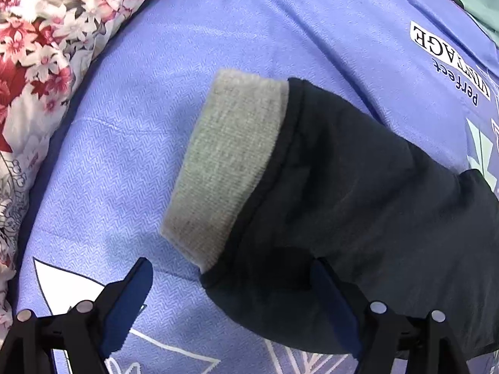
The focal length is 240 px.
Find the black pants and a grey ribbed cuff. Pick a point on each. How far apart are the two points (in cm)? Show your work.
Black pants: pixel (364, 199), depth ≈ 10.9 cm
Grey ribbed cuff: pixel (227, 168), depth ≈ 9.9 cm
Offset across the image ≈ 7.3 cm
Depth offset = 10.9 - 9.9 = 1.0 cm
Straight-line distance = √(offset across the image² + depth offset²) = √(7.3² + 1.0²) = 7.4 cm
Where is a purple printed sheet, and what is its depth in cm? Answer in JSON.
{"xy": [231, 24], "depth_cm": 16.1}
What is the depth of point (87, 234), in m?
0.14
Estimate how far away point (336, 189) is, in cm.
10.3
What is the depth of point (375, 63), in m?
0.16
